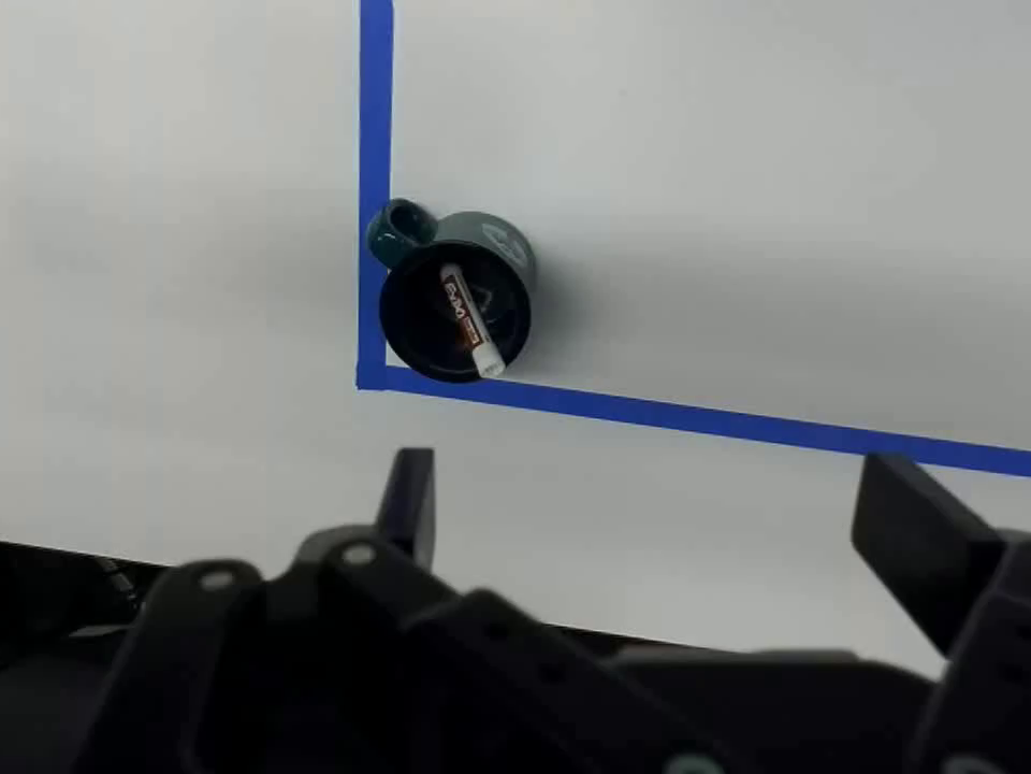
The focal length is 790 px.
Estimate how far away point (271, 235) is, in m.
0.618
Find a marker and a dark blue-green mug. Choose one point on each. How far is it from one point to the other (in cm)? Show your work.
Marker: pixel (469, 323), depth ≈ 53.8 cm
Dark blue-green mug: pixel (409, 333), depth ≈ 55.5 cm
Difference across the image ≈ 4.3 cm
Depth difference = 55.5 − 53.8 = 1.7 cm
Straight-line distance = √(difference across the image² + depth difference²) = √(4.3² + 1.7²) = 4.6 cm
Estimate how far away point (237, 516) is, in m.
0.757
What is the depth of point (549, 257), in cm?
59.7
